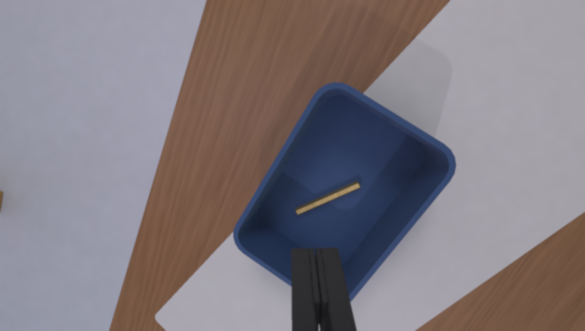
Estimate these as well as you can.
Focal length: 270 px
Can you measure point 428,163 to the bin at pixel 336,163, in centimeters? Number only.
8.5
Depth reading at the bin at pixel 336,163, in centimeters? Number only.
28.5
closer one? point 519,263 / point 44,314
point 519,263
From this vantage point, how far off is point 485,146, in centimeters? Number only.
25.8
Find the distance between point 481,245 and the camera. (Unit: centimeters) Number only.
27.4
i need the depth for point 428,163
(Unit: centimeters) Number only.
25.3
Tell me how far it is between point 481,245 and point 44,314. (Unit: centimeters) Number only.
185.4
